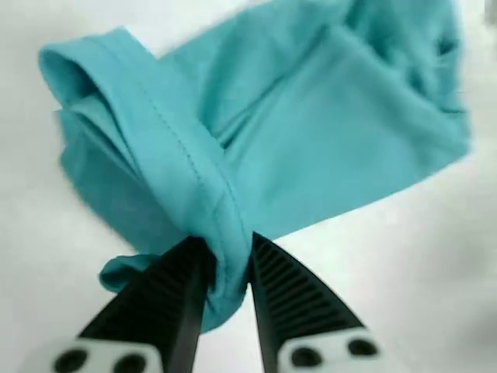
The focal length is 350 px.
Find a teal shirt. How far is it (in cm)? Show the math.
Pixel: (326, 148)
Endpoints: (79, 195), (468, 123)
Apparent size = √((468 - 79)² + (195 - 123)²) = 396 px
Actual size ≈ 23.8 cm
Depth = focal length · actual size / apparent size = 350 · 23.8 / 396 = 21.0 cm
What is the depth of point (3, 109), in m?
0.21
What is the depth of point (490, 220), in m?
0.22
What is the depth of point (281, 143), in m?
0.21
